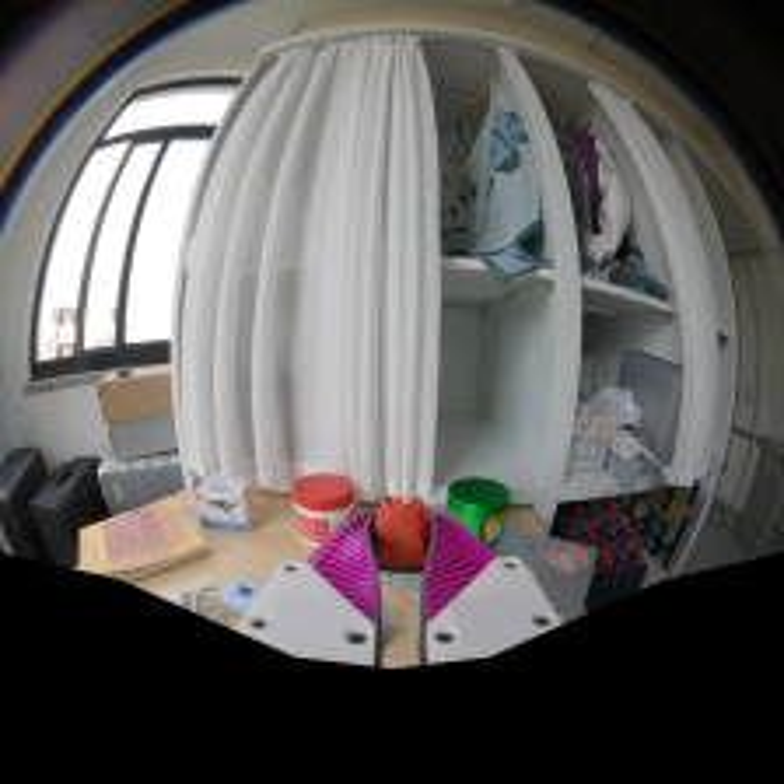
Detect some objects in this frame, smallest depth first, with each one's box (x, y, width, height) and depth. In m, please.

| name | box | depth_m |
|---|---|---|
| green lidded jar | [444, 476, 67, 70] | 0.364 |
| red lidded jar | [294, 472, 63, 74] | 0.398 |
| small white box | [192, 476, 60, 56] | 0.413 |
| white curtain | [175, 35, 266, 465] | 0.497 |
| clear plastic bag | [592, 388, 48, 39] | 0.528 |
| light blue garment | [444, 84, 106, 196] | 0.563 |
| colorful patterned bag | [556, 497, 88, 77] | 0.615 |
| small white box | [578, 357, 17, 42] | 0.910 |

